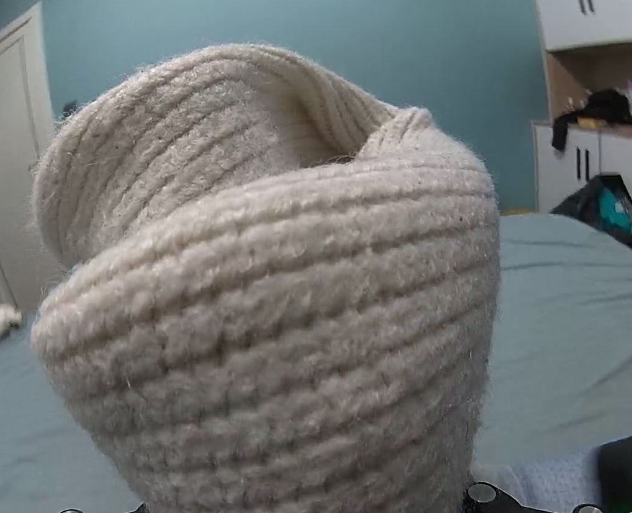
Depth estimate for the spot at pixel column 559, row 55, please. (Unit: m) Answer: approx. 1.487 m
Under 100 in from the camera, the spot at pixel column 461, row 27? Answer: yes
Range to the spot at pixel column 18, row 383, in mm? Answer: approx. 474 mm
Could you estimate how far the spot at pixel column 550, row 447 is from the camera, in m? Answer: approx. 0.253 m
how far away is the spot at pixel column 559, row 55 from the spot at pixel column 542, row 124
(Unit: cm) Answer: approx. 44.0 cm
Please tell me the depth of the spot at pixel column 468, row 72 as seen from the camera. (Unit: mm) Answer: approx. 1576 mm
